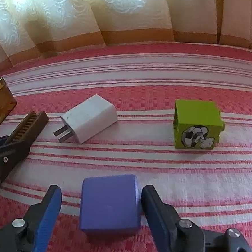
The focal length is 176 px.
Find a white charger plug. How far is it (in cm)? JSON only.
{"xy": [90, 117], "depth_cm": 16.3}
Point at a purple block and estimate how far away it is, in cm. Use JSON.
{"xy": [110, 207], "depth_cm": 10.4}
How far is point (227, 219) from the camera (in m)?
0.09
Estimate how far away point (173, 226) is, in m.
0.07
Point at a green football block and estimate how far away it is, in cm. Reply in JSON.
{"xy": [196, 120], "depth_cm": 12.1}
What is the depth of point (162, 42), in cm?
30.9
